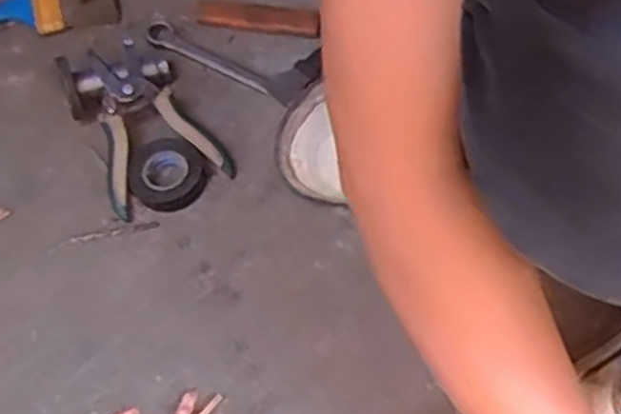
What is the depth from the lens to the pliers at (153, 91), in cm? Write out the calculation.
Edges: (125, 37), (182, 208)
True span across the view: about 15.4 cm
Span in pixels = sqrt((182 - 125)^2 + (208 - 37)^2) = 180 px
Focal length: about 760 px
Depth = focal length * true span / span in pixels = 760 * 15.4 / 180 = 65.0 cm
